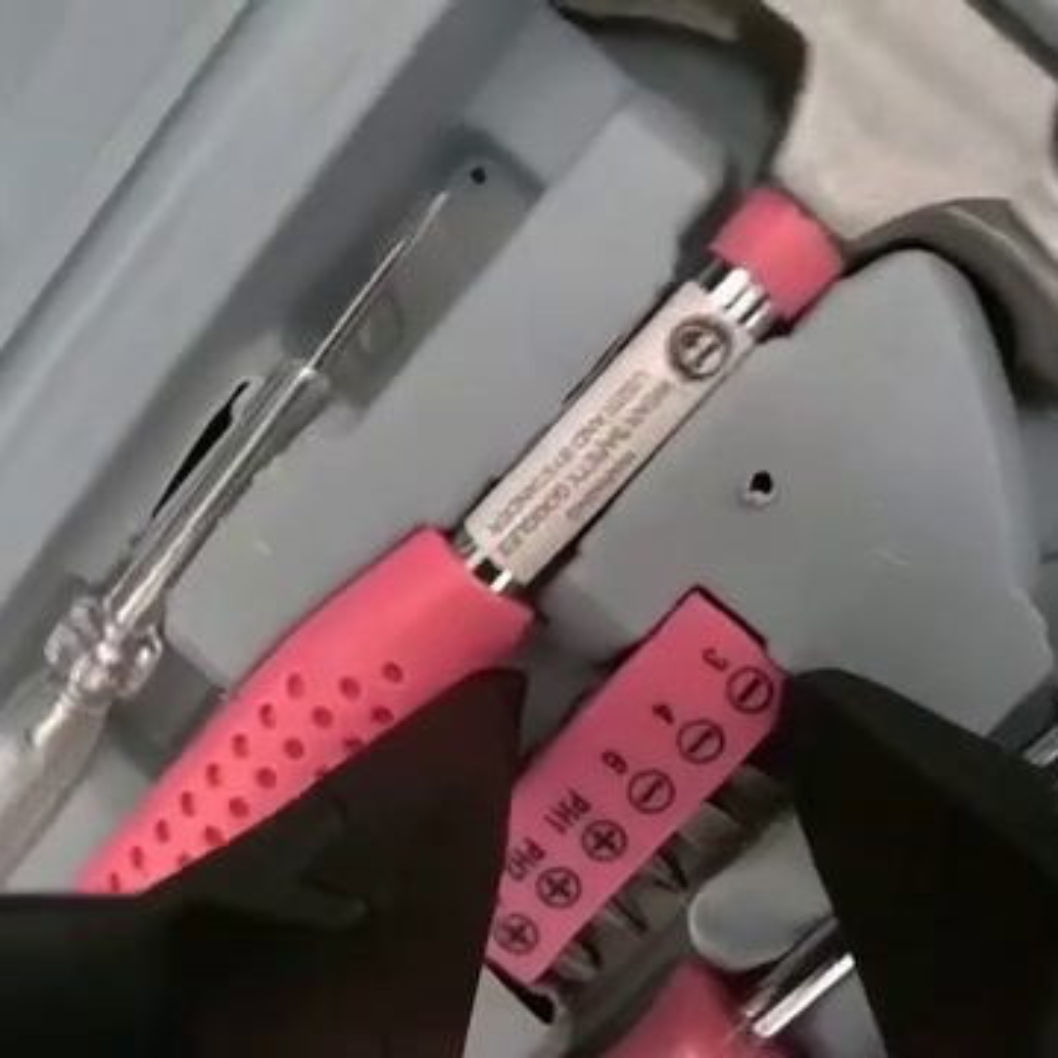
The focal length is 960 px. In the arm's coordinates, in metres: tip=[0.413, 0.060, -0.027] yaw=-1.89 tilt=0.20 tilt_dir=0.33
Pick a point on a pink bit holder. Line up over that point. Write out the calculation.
Pink bit holder: pixel (636, 780)
Where the gripper would land: (653, 695)
Error right in the image ~ -0.001 m
Error up in the image ~ -0.003 m
Image right, in the arm's axes = (cos(yaw), sin(yaw)) = (cos(-1.89), sin(-1.89)) = (-0.314, -0.949)
Image up, in the arm's axes = (-sin(yaw), cos(yaw)) = (0.949, -0.314)
Move = error right * image right + error up * image up = -0.001 * (-0.314, -0.949) + (-0.003) * (0.949, -0.314) = (-0.003, 0.002) m
Target = tip + move = (0.413, 0.060) + (-0.003, 0.002) = (0.410, 0.062) m
Length of the move = sqrt((-0.003)**2 + 0.002**2) = 0.004 m
Lined up before the move (within 0.02 m)? 0.004 < 0.02, so yes
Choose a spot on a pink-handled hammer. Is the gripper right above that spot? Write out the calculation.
Pink-handled hammer: pixel (592, 474)
Where the gripper would land: (653, 695)
Error right in the image ~ -0.005 m
Error up in the image ~ 0.028 m
Image right, in the arm's axes = (cos(yaw), sin(yaw)) = (cos(-1.89), sin(-1.89)) = (-0.314, -0.949)
Image up, in the arm's axes = (-sin(yaw), cos(yaw)) = (0.949, -0.314)
Move = error right * image right + error up * image up = -0.005 * (-0.314, -0.949) + 0.028 * (0.949, -0.314) = (0.028, -0.004) m
Target = tip + move = (0.413, 0.060) + (0.028, -0.004) = (0.441, 0.056) m
Length of the move = sqrt(0.028**2 + (-0.004)**2) = 0.028 m
Lined up (within 0.02 m)? 0.028 >= 0.02, so no
